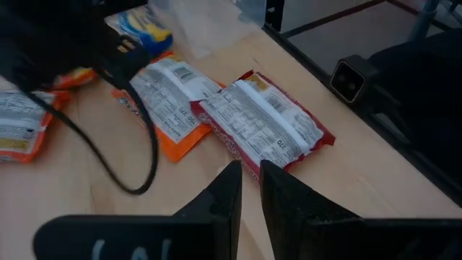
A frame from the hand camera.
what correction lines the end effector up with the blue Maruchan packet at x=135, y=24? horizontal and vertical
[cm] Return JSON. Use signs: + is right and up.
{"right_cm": -18.3, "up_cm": 9.5}
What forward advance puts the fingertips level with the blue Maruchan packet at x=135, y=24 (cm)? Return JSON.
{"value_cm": 35.3}
